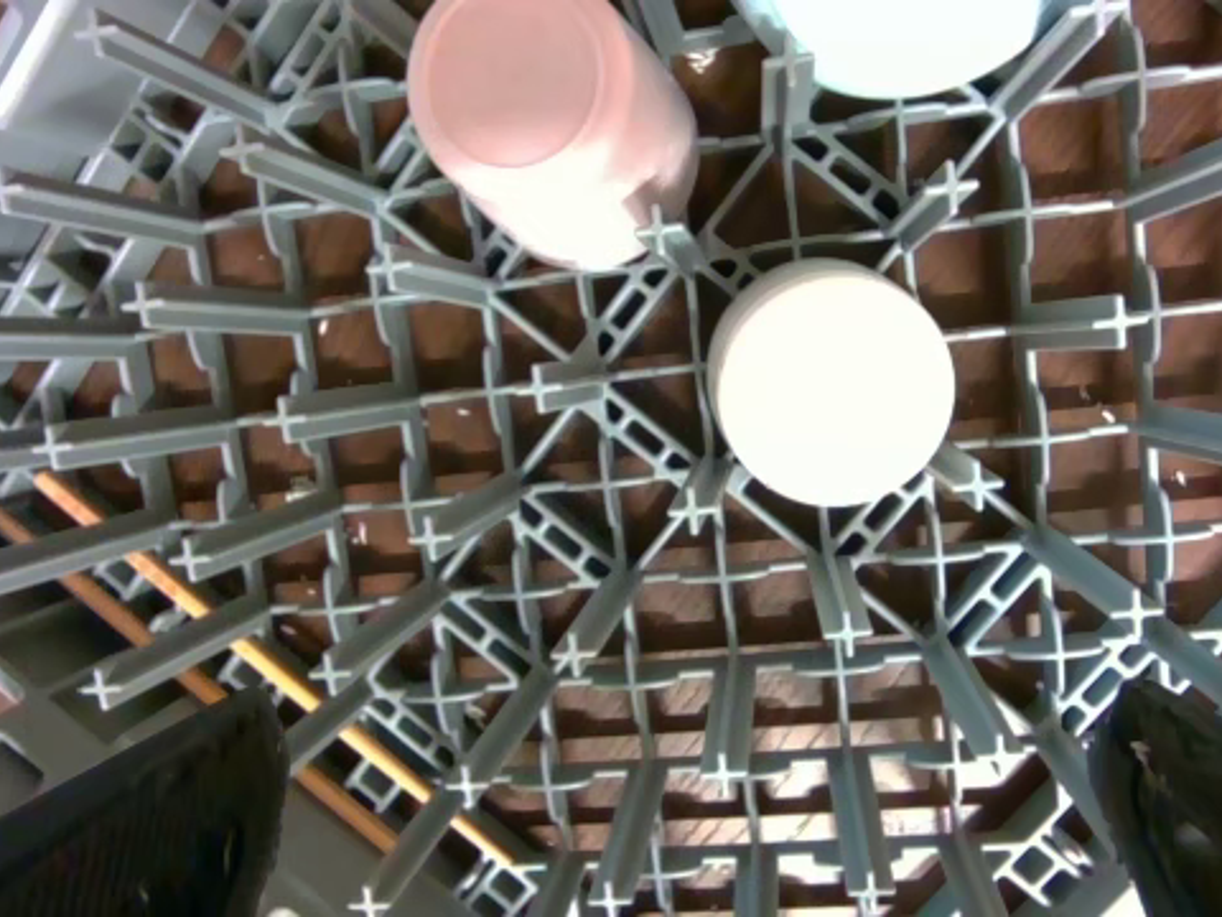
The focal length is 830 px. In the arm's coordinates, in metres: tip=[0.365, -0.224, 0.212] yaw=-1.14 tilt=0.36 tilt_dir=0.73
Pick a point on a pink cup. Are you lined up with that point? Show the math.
Pink cup: at (546, 100)
Going straight down, the gripper lands at: (744, 502)
Offset right in the image ≈ -0.043 m
Offset up in the image ≈ 0.109 m
Image right, in the arm's axes = (cos(yaw), sin(yaw)) = (cos(-1.14), sin(-1.14)) = (0.418, -0.909)
Image up, in the arm's axes = (-sin(yaw), cos(yaw)) = (0.909, 0.418)
Move = offset right × image right + offset up × image up = -0.043 × (0.418, -0.909) + 0.109 × (0.909, 0.418) = (0.081, 0.085) m
Target = tip + move = (0.365, -0.224) + (0.081, 0.085) = (0.446, -0.139) m
Distance to move = √(0.081² + 0.085²) = 0.117 m
Lined up (within 0.02 m)? 0.117 ≥ 0.02, so no
